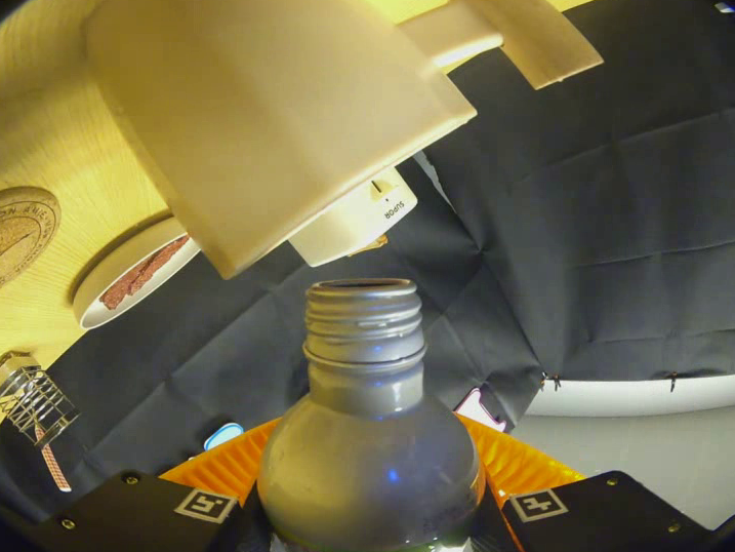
Question: Is the surface at <207, 432> further away from the camera than the surface at <569, 337>?
(A) No
(B) Yes
Answer: A

Question: What's the distance to the bottle at <367, 447> from the camera position?
(A) 2.7 in
(B) 5.0 in
(C) 9.1 in
Answer: A

Question: closer one? the white box at <353, 215> / the surface at <499, 210>
(A) the white box at <353, 215>
(B) the surface at <499, 210>
Answer: A

Question: Determine whether the surface at <484, 353> or the surface at <621, 122> is closer to the camera.
(A) the surface at <484, 353>
(B) the surface at <621, 122>
Answer: B

Question: Distance of the surface at <508, 254> from the lens?
(A) 42.9 in
(B) 91.4 in
Answer: A

Question: Checking: how far is the surface at <500, 152> from my camera right now?
(A) 8.0 in
(B) 21.3 in
(C) 13.0 in
(D) 34.6 in
Answer: D

Question: Now find how far the white box at <353, 215> is from the bottle at <367, 447>.
(A) 25.4 in
(B) 3.1 in
(C) 6.2 in
(D) 12.6 in
Answer: D

